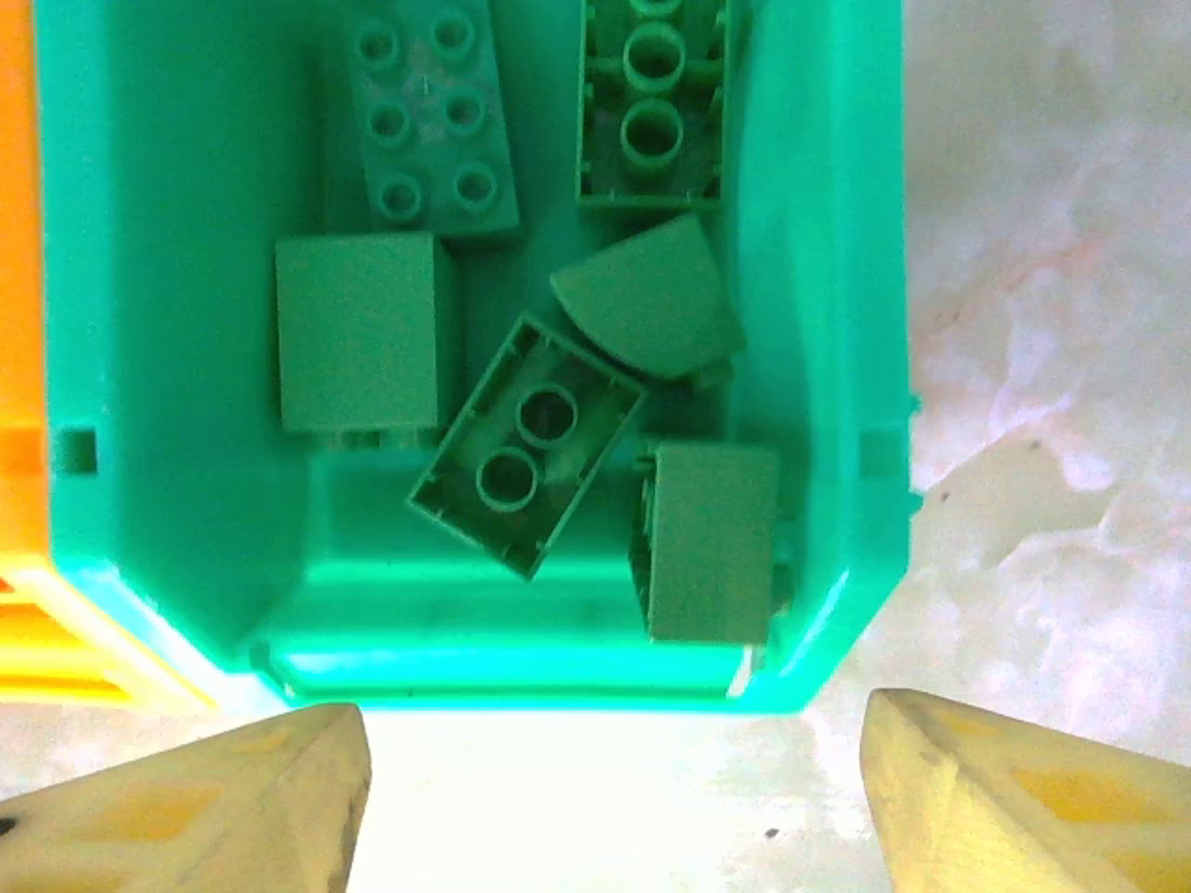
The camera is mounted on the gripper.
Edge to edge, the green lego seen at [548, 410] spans 30 millimeters.
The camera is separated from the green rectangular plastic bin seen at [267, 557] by 146 millimeters.
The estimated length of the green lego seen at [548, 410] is 47 millimeters.
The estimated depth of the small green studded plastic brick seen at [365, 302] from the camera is 144 millimeters.
